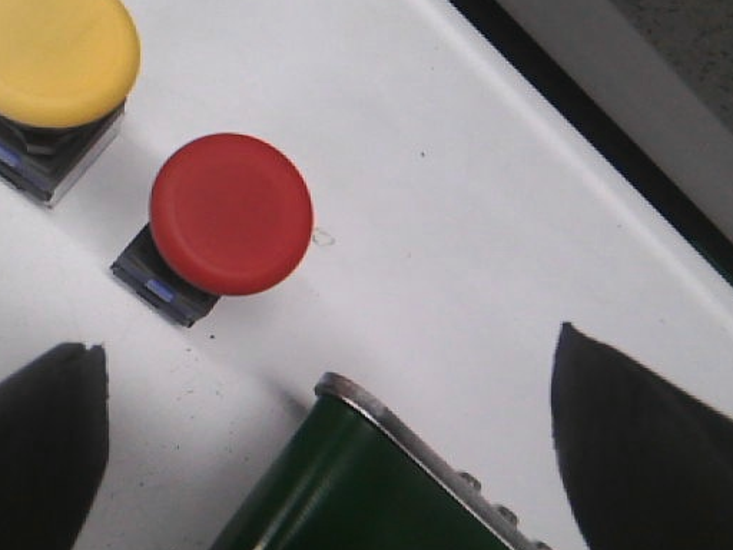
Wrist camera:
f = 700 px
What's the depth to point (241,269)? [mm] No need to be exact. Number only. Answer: 158
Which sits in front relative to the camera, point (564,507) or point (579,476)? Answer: point (579,476)
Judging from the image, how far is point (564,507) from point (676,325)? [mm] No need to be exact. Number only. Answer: 94
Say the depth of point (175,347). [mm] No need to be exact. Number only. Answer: 222
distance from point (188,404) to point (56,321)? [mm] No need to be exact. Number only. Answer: 47
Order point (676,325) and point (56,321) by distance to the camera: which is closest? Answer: point (56,321)
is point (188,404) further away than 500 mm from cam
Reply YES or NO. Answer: NO
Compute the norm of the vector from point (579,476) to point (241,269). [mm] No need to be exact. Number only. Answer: 81
